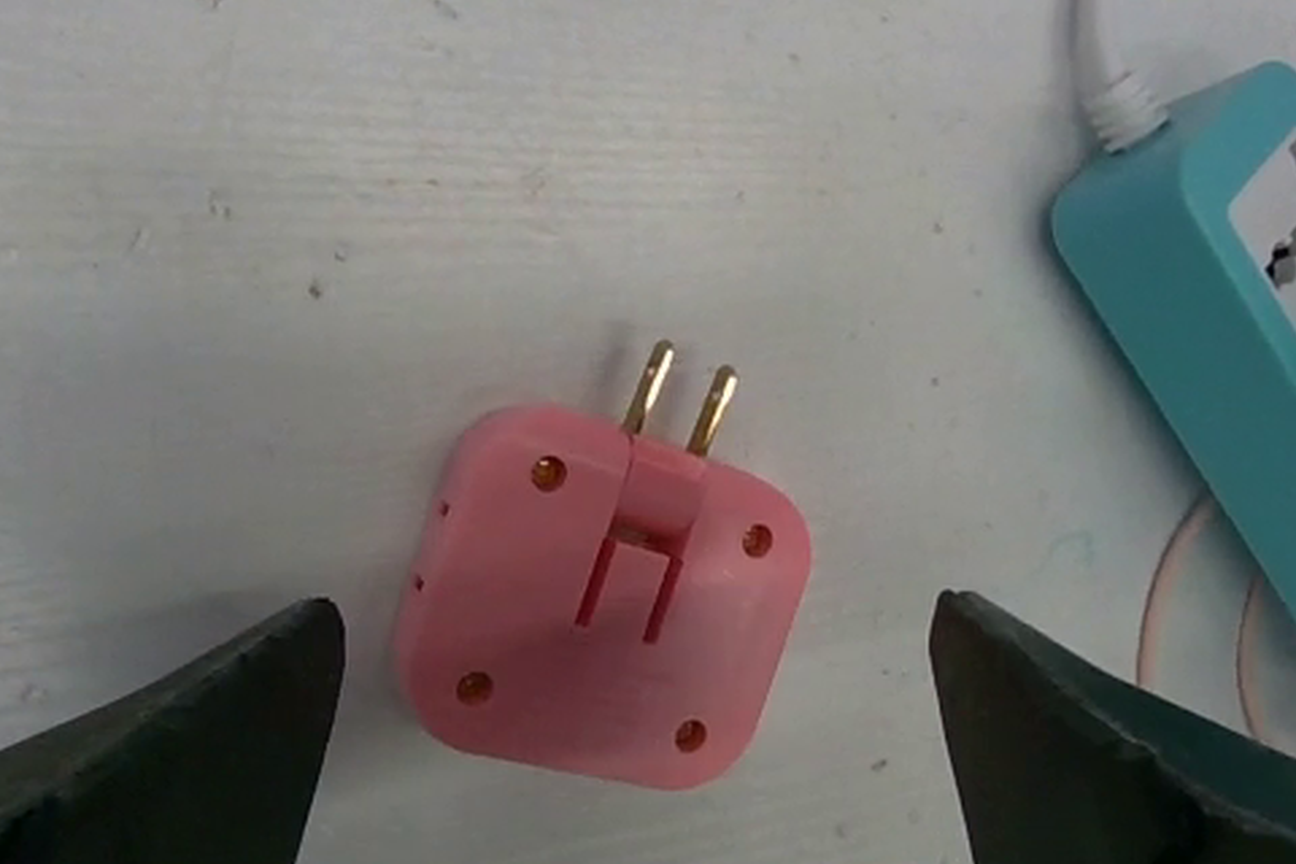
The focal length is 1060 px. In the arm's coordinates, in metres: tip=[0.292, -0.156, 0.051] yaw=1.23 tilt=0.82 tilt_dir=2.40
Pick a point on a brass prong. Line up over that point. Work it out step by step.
Brass prong: pixel (724, 382)
Going straight down, the gripper lands at: (588, 575)
Offset right in the image: about 0.028 m
Offset up in the image: about 0.030 m
Image right, in the arm's axes = (cos(yaw), sin(yaw)) = (cos(1.23), sin(1.23)) = (0.334, 0.942)
Image up, in the arm's axes = (-sin(yaw), cos(yaw)) = (-0.942, 0.334)
Move = offset right * image right + offset up * image up = 0.028 * (0.334, 0.942) + 0.030 * (-0.942, 0.334) = (-0.019, 0.036) m
New position = tip + move = (0.292, -0.156) + (-0.019, 0.036) = (0.273, -0.120) m
Length of the move = sqrt((-0.019)^2 + 0.036^2) = 0.041 m
Lined up to begin with (within 0.02 m)? 0.041 >= 0.02, so no
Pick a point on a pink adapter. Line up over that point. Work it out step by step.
Pink adapter: pixel (606, 589)
Going straight down, the gripper lands at: (588, 575)
Offset right in the image: about 0.002 m
Offset up in the image: about -0.003 m
Image right, in the arm's axes = (cos(yaw), sin(yaw)) = (cos(1.23), sin(1.23)) = (0.334, 0.942)
Image up, in the arm's axes = (-sin(yaw), cos(yaw)) = (-0.942, 0.334)
Move = offset right * image right + offset up * image up = 0.002 * (0.334, 0.942) + (-0.003) * (-0.942, 0.334) = (0.003, 0.001) m
New position = tip + move = (0.292, -0.156) + (0.003, 0.001) = (0.295, -0.155) m
Length of the move = sqrt(0.003^2 + 0.001^2) = 0.003 m
Lined up to begin with (within 0.02 m)? 0.003 < 0.02, so yes
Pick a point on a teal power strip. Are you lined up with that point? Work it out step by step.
Teal power strip: pixel (1229, 247)
Going straight down, the gripper lands at: (588, 575)
Offset right in the image: about 0.114 m
Offset up in the image: about 0.054 m
Image right, in the arm's axes = (cos(yaw), sin(yaw)) = (cos(1.23), sin(1.23)) = (0.334, 0.942)
Image up, in the arm's axes = (-sin(yaw), cos(yaw)) = (-0.942, 0.334)
Move = offset right * image right + offset up * image up = 0.114 * (0.334, 0.942) + 0.054 * (-0.942, 0.334) = (-0.013, 0.125) m
New position = tip + move = (0.292, -0.156) + (-0.013, 0.125) = (0.279, -0.031) m
Length of the move = sqrt((-0.013)^2 + 0.125^2) = 0.126 m
Lined up (within 0.02 m)? 0.126 >= 0.02, so no
